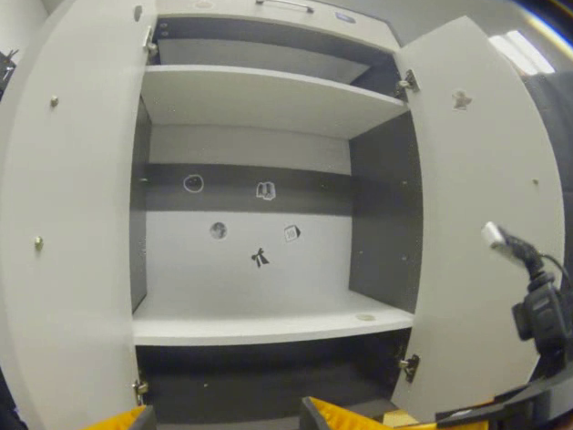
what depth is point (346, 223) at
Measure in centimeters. About 68.1 centimeters.
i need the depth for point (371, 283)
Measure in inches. About 22.9 inches.
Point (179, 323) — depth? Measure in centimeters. About 36.0 centimeters.
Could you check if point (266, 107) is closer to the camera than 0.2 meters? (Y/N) N.
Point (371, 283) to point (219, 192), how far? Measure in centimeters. About 38.5 centimeters.
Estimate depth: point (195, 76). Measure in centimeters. About 39.2 centimeters.
